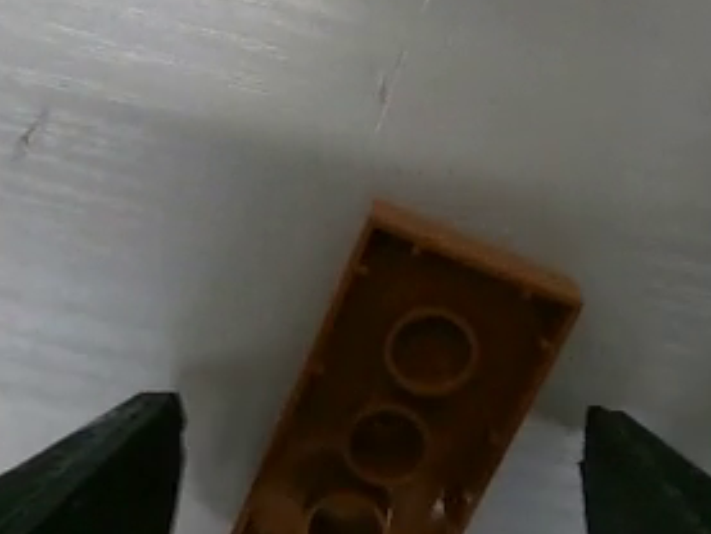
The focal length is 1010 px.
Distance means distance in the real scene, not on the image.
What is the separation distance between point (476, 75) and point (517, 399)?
4.6 centimetres

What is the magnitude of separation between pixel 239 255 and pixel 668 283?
0.207ft

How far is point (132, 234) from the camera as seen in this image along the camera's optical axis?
0.490ft

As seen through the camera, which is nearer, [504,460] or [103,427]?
[103,427]

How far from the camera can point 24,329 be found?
0.510 feet

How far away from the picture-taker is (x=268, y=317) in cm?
15.2

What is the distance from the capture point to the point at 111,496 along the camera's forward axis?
0.396ft

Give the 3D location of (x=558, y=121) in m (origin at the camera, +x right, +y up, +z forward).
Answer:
(0.028, 0.020, 0.140)

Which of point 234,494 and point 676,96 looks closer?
point 676,96

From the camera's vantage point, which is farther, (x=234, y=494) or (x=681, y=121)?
(x=234, y=494)

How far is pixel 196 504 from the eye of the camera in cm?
16.3

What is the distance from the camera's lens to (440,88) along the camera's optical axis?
14.0cm

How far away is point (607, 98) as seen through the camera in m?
0.139

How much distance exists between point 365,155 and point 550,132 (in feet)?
0.086

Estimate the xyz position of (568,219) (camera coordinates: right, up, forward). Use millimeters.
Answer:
(31, 7, 144)

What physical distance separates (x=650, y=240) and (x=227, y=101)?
6.3 cm

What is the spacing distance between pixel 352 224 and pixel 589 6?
44mm

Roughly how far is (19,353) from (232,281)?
36 millimetres

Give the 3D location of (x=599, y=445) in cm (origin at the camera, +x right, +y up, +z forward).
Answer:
(3.3, -2.4, 13.3)

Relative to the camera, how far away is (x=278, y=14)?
0.138 m

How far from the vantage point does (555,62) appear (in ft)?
0.451
